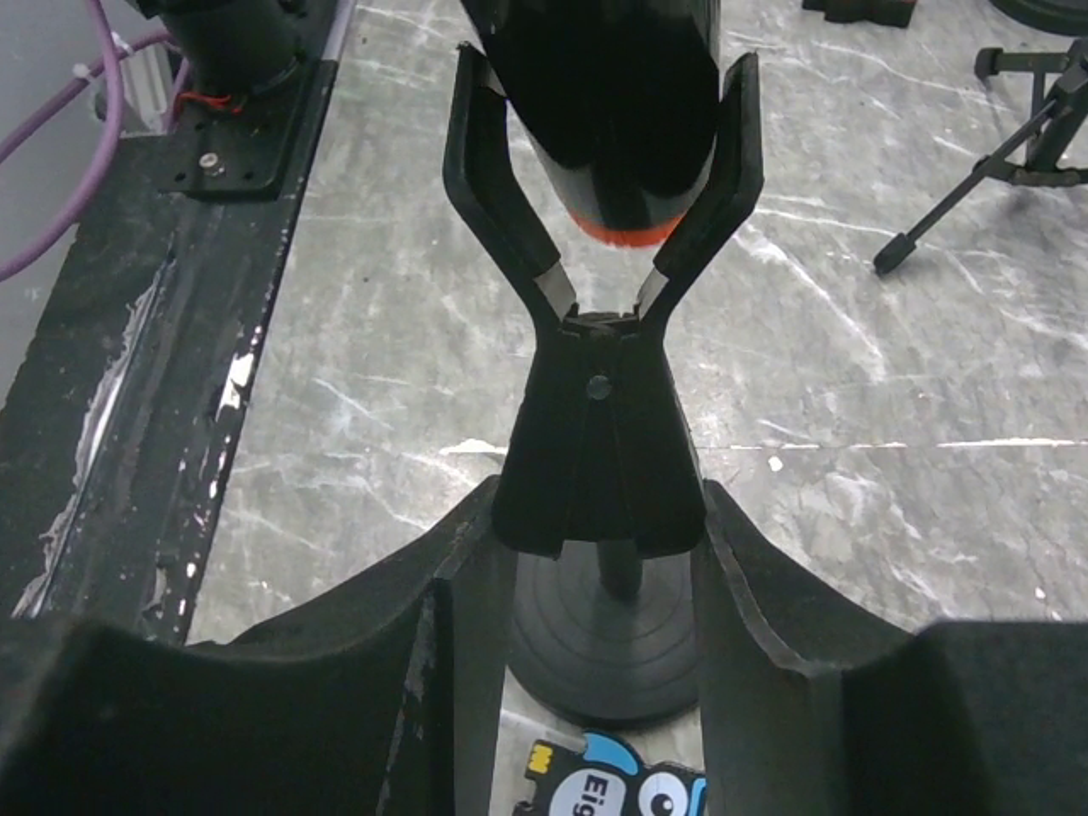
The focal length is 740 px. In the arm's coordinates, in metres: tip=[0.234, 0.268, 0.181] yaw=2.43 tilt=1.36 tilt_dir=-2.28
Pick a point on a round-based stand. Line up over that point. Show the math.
Round-based stand: at (600, 645)
Spot straight below the gripper: (603, 497)
Error right in the image ~ -0.011 m
Error up in the image ~ 0.001 m
Image right, in the arm's axes = (cos(yaw), sin(yaw)) = (cos(2.43), sin(2.43)) = (-0.757, 0.653)
Image up, in the arm's axes = (-sin(yaw), cos(yaw)) = (-0.653, -0.757)
Move = error right * image right + error up * image up = -0.011 * (-0.757, 0.653) + 0.001 * (-0.653, -0.757) = (0.008, -0.008) m
New position = tip + move = (0.234, 0.268) + (0.008, -0.008) = (0.242, 0.260) m
Length of the move = sqrt(0.008**2 + (-0.008)**2) = 0.011 m
Lined up before the move (within 0.02 m)? 0.011 < 0.02, so yes
